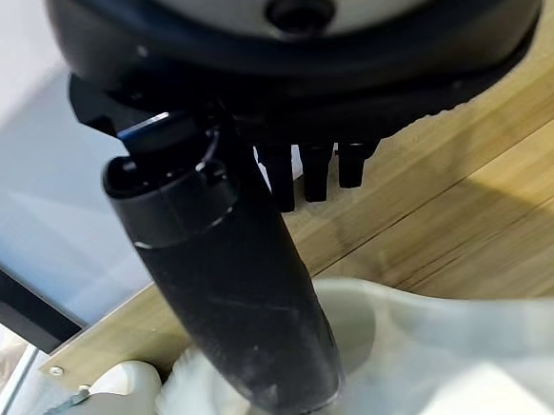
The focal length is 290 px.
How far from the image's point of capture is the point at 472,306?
0.149 m

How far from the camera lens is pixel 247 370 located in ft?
0.258

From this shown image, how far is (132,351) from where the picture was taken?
0.829 feet

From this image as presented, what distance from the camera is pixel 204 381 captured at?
0.674 feet

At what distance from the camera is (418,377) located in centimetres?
14.6

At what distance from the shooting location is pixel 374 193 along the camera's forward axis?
204 millimetres

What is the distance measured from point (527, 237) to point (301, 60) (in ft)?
0.681

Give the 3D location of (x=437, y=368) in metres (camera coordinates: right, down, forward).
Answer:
(0.081, 0.082, 0.143)

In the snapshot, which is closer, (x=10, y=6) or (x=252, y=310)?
(x=252, y=310)

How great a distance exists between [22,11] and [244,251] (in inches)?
10.29

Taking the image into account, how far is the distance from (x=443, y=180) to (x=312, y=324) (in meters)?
0.172

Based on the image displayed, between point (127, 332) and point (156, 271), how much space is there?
0.750 feet

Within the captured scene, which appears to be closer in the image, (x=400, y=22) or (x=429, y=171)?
(x=400, y=22)

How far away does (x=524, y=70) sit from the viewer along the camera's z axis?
0.596 ft

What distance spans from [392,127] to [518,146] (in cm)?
19.0

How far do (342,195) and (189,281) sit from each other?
0.155 m

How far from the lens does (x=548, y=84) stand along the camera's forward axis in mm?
185

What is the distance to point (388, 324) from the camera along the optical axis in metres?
0.169

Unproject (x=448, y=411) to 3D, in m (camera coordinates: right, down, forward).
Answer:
(0.080, 0.095, 0.131)

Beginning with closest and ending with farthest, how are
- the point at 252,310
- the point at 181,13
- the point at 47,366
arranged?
the point at 181,13 → the point at 252,310 → the point at 47,366

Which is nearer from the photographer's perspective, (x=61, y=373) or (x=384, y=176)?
(x=384, y=176)

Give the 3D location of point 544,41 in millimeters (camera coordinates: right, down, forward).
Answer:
(166, -103, 175)

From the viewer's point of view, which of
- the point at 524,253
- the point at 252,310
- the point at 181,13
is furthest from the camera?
the point at 524,253
